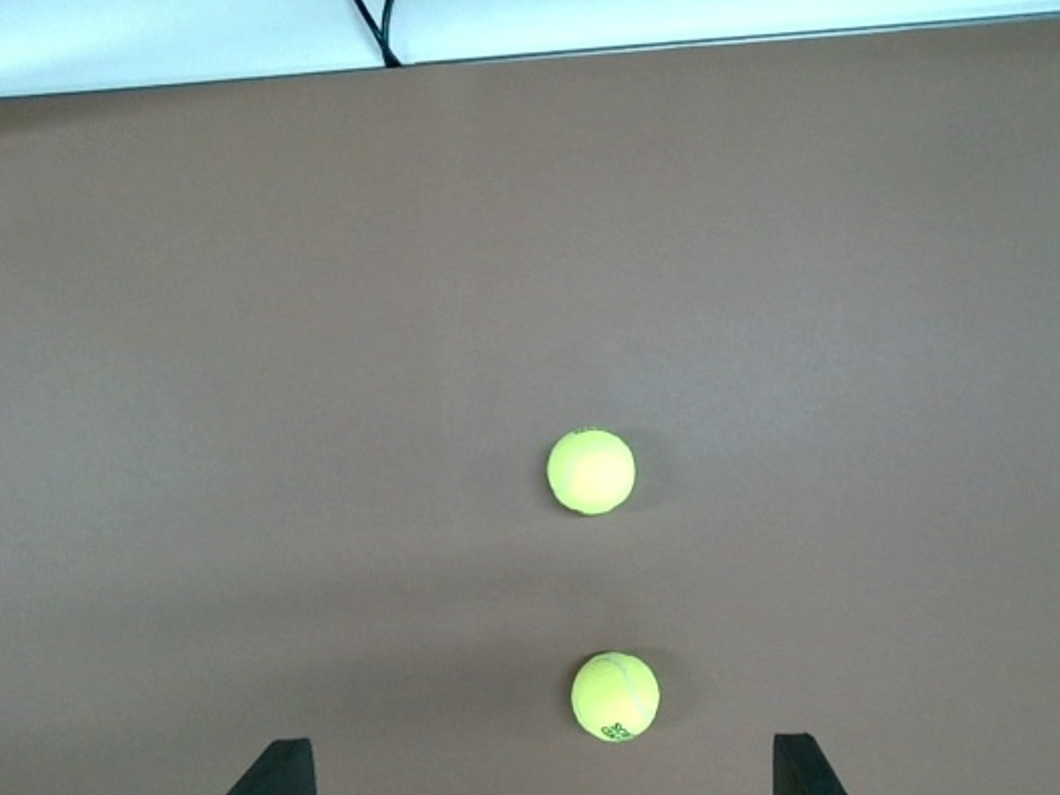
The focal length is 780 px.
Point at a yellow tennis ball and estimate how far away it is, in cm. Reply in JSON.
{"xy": [616, 685], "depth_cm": 58.4}
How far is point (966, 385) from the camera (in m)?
0.638
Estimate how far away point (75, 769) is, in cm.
64.1
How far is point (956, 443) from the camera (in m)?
0.638
